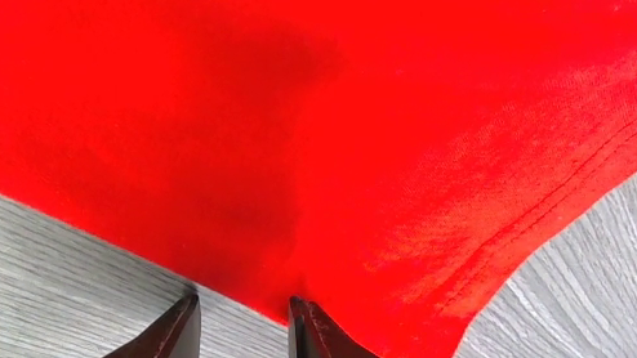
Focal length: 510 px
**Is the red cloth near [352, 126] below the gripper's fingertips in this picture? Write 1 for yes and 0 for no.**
0

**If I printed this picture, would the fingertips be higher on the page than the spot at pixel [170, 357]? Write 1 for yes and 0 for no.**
1

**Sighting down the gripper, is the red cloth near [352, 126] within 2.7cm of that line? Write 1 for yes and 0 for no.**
0

